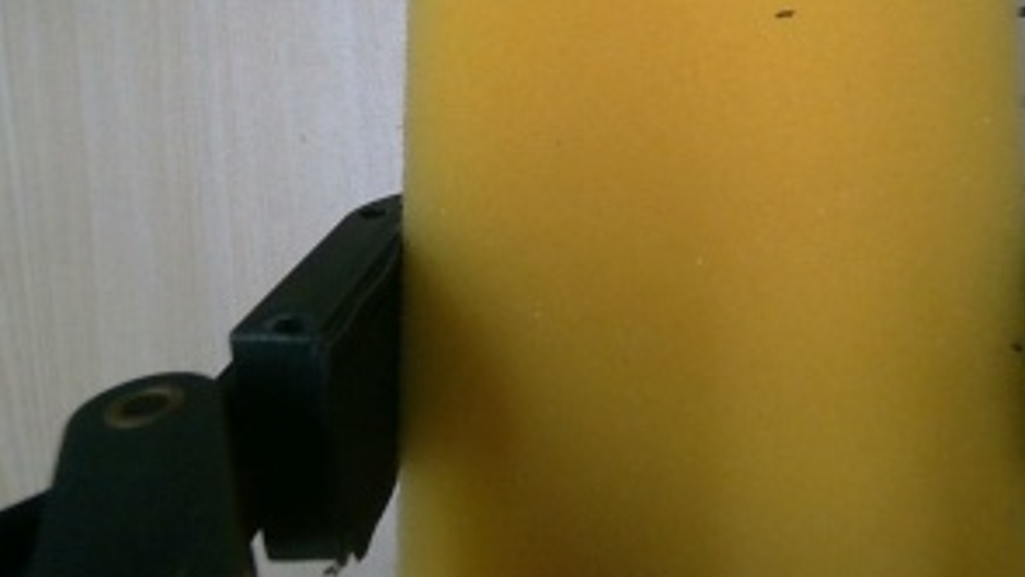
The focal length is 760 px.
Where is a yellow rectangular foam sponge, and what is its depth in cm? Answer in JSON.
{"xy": [724, 408], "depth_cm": 7.8}
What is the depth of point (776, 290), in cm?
7.8
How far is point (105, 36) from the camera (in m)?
0.211
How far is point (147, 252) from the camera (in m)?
0.205
